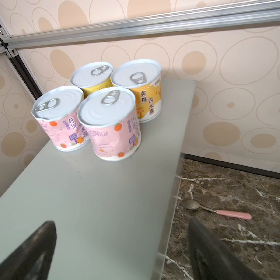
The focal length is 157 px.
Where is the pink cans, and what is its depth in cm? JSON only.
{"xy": [107, 126], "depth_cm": 17.4}
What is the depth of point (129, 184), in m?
0.188
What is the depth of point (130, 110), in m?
0.180
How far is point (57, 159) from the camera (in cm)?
23.9
